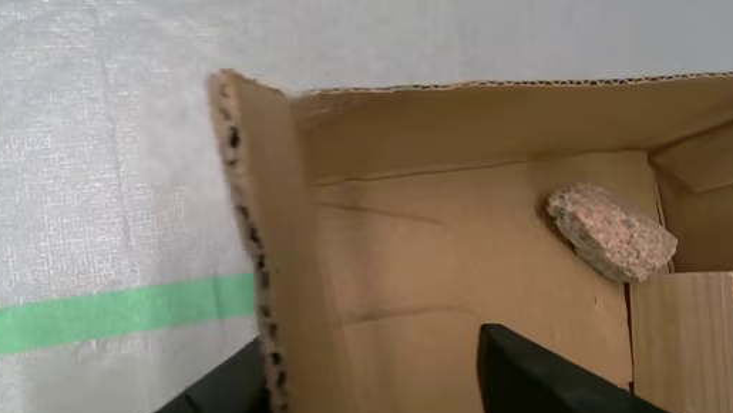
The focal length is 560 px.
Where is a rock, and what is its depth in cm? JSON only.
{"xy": [614, 237], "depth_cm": 27.2}
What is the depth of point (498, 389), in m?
0.09
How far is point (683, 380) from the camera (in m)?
0.26
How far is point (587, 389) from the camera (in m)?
0.08
